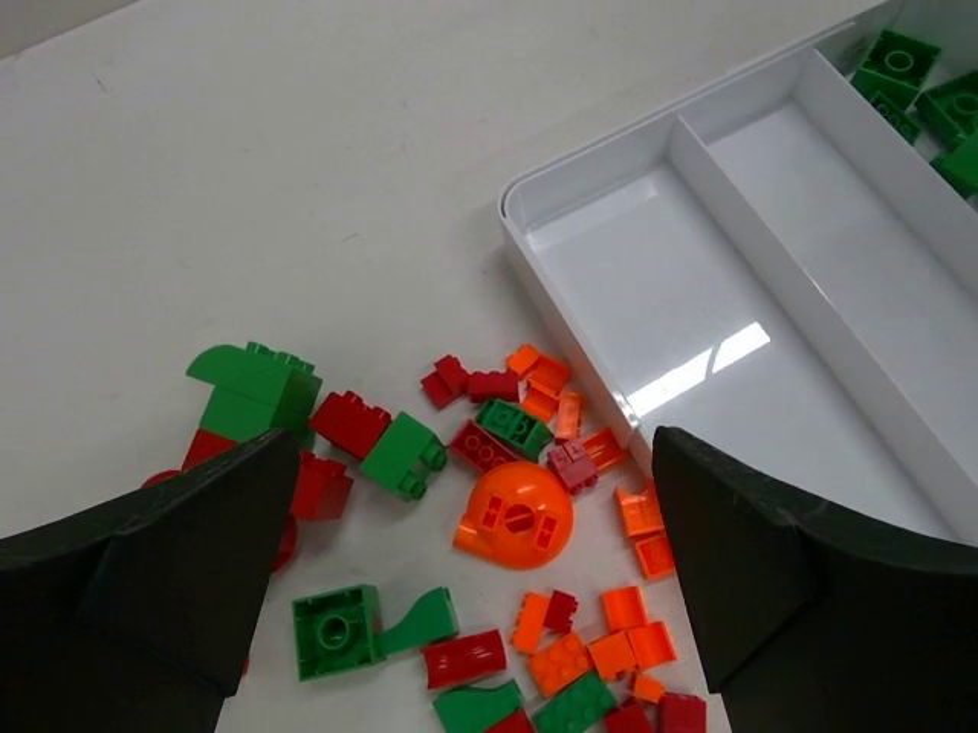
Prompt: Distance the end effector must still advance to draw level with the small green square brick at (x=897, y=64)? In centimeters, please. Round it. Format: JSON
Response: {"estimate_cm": 24}

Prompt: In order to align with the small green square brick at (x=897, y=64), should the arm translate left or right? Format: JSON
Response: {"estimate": "right"}

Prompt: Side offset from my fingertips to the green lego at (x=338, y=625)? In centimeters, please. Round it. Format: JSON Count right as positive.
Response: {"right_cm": -6}

